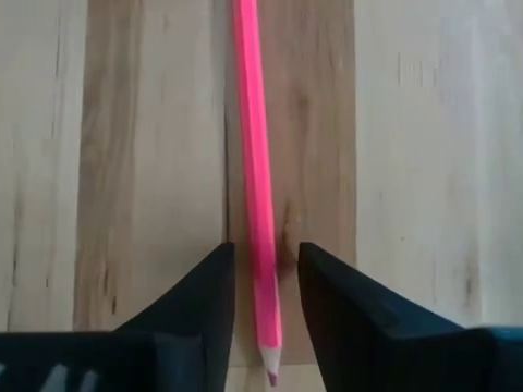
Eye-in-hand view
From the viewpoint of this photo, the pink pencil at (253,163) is 10.7 cm away.
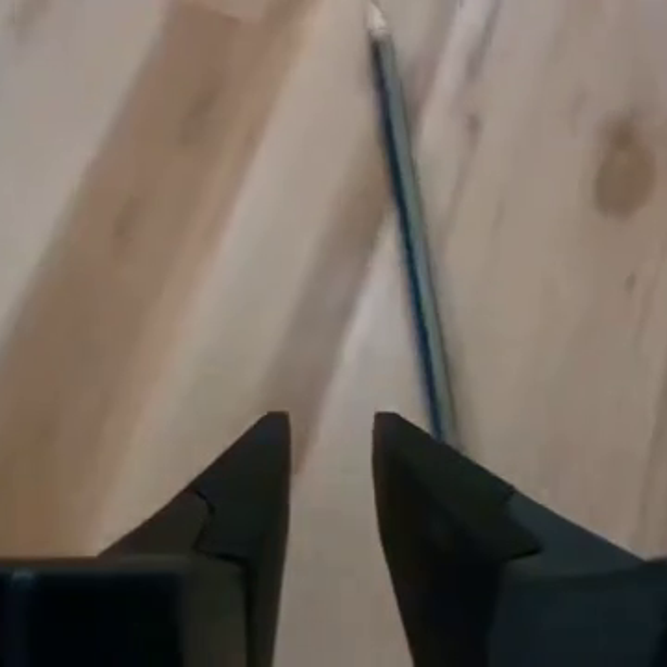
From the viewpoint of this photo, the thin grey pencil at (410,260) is 17.5 cm away.
